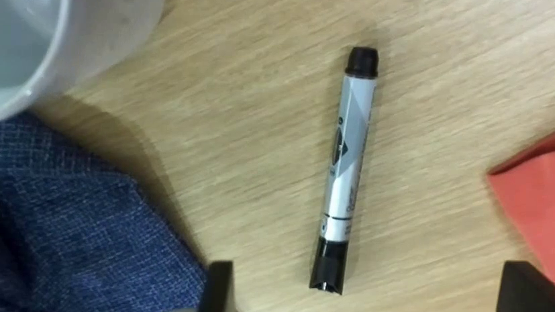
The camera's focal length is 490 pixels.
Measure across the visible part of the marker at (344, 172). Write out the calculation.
True size ≈ 12.8 cm
Edges: (325, 290), (365, 47)
Apparent size = √((365 - 325)² + (290 - 47)²) = 246 px
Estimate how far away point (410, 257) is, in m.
0.28
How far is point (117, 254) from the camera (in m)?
0.28
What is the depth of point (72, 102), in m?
0.25
